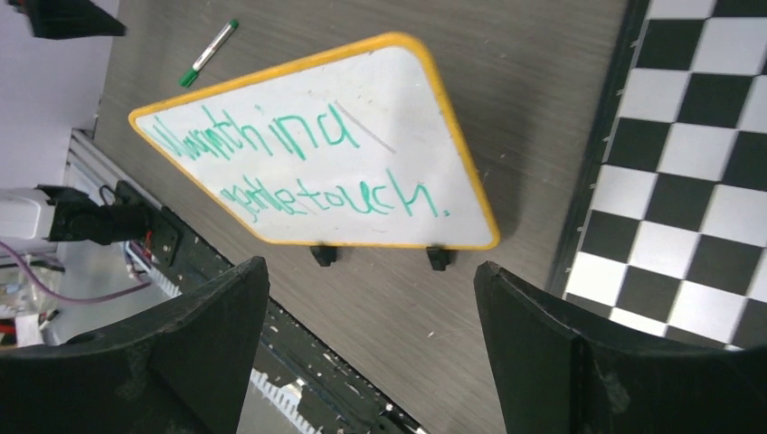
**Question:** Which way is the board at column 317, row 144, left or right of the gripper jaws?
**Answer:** Left.

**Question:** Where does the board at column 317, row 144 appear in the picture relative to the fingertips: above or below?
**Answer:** Above.

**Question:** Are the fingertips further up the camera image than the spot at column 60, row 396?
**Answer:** Yes.

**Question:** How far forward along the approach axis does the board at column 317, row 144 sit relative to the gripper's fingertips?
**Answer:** Approx. 0.157 metres.

